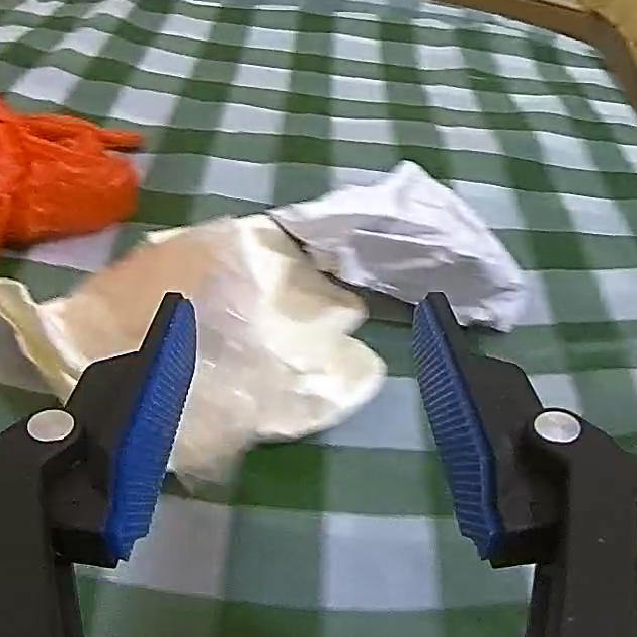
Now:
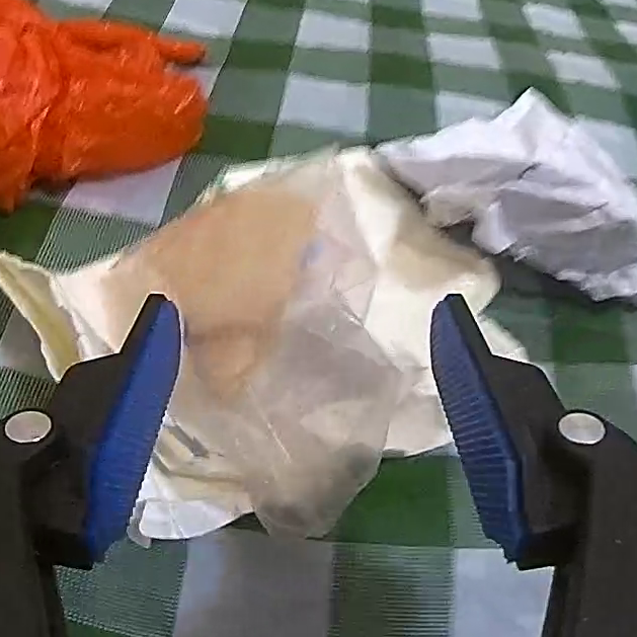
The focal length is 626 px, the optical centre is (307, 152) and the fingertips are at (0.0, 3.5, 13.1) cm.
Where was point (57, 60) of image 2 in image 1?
[21, 146]
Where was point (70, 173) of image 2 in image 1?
[33, 235]
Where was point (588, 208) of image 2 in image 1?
[432, 248]
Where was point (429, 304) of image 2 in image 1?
[308, 329]
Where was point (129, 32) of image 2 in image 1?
[79, 124]
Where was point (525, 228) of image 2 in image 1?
[380, 266]
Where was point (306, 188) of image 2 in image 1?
[214, 243]
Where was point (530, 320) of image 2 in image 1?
[397, 344]
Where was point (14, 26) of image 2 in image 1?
out of view
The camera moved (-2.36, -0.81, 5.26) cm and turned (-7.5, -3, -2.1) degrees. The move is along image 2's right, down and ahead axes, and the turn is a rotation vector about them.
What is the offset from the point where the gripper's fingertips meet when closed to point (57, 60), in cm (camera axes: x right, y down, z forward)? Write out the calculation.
Same point in image 1: (21, 146)
Lens distortion: too large to triangulate
Depth ≈ 18.3 cm
Right of the camera ≈ -7.8 cm
Down from the camera ≈ -2.9 cm
Offset = (right, down, depth) − fingertips = (-7.8, -2.9, 18.3) − (0.0, 3.5, 13.1) = (-7.8, -6.4, 5.2) cm
Between the fingers? no
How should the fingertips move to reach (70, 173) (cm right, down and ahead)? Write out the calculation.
Same point in image 1: (33, 235)
Lens distortion: too large to triangulate
Depth ≈ 18.1 cm
Right of the camera ≈ -7.2 cm
Down from the camera ≈ 0.6 cm
Offset = (right, down, depth) − fingertips = (-7.2, 0.6, 18.1) − (0.0, 3.5, 13.1) = (-7.2, -2.9, 5.0) cm
Between the fingers? no
